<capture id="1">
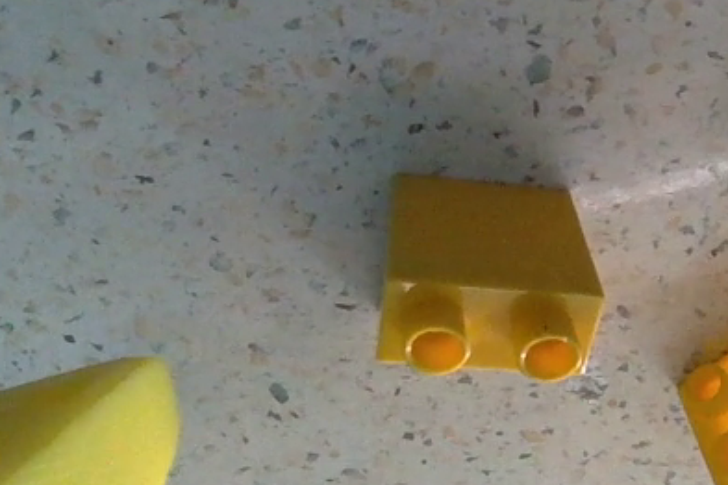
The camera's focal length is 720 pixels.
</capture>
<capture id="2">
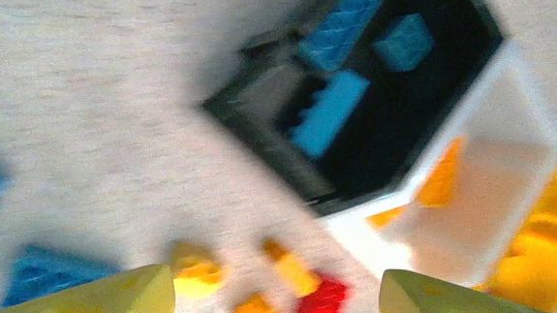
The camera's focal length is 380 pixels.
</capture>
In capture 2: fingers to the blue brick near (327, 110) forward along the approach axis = 17.9 cm
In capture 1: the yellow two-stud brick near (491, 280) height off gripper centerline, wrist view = up 0.6 cm
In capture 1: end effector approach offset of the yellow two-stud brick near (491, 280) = 1.7 cm
